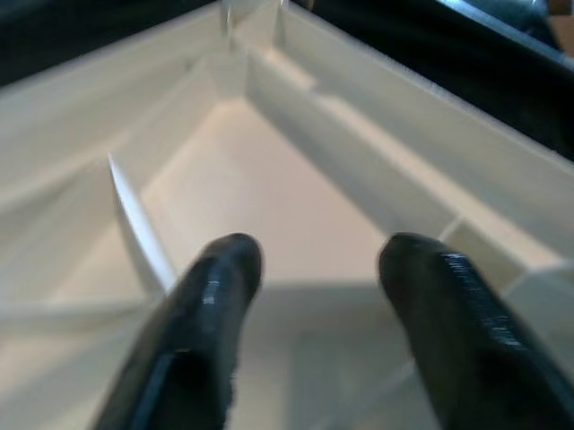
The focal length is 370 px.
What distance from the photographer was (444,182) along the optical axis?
0.500ft

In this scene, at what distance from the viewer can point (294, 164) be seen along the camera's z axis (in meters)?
0.172

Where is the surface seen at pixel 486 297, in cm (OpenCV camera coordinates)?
(3.4, 1.5, 6.4)

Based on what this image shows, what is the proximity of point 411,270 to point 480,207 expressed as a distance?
8.0 centimetres

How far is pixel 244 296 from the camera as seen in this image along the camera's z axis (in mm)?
84

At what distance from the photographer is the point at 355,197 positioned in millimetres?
157

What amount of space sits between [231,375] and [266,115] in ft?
0.485

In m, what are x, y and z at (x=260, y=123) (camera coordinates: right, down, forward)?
(-0.017, -0.048, 0.190)

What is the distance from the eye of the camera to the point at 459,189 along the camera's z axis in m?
0.152

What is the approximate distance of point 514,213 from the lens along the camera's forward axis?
5.60 inches

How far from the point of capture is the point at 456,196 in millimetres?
147

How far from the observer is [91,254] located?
15.3cm

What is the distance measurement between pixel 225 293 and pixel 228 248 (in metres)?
0.018

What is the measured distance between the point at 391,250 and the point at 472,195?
0.075 m

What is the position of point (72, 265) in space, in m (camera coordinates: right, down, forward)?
(-0.094, 0.022, 0.151)

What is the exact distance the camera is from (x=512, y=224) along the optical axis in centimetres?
14.0
